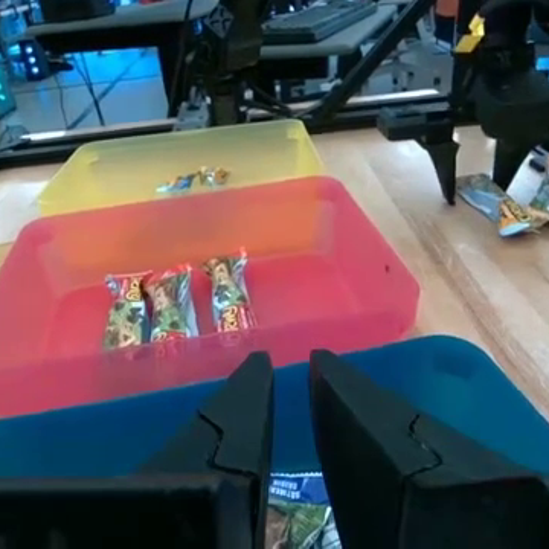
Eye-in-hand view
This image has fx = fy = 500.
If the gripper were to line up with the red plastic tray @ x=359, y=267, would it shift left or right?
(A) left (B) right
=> (B)
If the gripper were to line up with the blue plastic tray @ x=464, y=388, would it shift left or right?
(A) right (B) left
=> (A)
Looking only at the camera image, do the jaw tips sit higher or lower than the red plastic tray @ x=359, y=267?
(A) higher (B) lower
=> (B)
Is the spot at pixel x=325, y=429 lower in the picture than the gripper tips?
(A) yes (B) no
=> (A)
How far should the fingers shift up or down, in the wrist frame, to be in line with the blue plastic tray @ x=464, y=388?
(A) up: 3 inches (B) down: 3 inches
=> (B)
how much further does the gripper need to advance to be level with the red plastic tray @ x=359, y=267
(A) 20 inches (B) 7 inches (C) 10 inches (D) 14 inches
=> (C)
